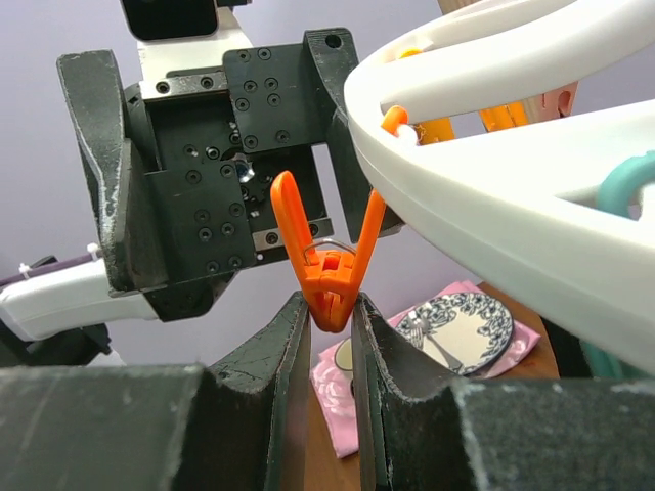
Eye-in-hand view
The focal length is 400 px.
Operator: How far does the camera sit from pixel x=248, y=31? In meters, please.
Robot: 0.619 meters.
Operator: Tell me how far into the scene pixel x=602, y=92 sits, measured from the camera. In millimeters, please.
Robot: It's about 657 millimeters away.
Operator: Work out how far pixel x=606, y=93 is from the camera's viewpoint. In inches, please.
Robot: 25.5 inches, roughly.
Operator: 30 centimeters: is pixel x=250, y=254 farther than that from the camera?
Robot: Nope.
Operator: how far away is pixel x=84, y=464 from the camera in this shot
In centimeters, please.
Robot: That's 2.9 centimeters.
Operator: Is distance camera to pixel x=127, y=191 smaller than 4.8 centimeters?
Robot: Nope.
